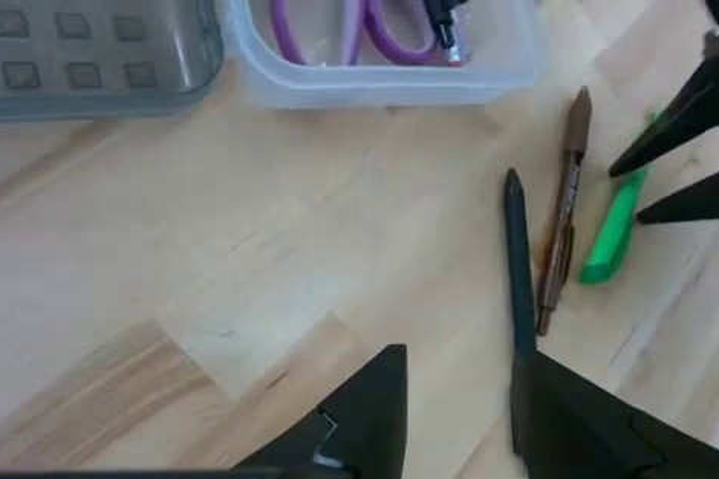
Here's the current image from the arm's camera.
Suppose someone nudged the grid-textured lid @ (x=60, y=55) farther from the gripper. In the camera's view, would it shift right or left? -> left
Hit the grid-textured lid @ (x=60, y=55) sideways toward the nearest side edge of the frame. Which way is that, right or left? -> left
